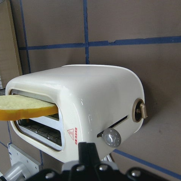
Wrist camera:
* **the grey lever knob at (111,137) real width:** 2.5 cm
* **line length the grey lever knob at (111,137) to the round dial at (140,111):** 9.7 cm
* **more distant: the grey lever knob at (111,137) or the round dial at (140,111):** The round dial
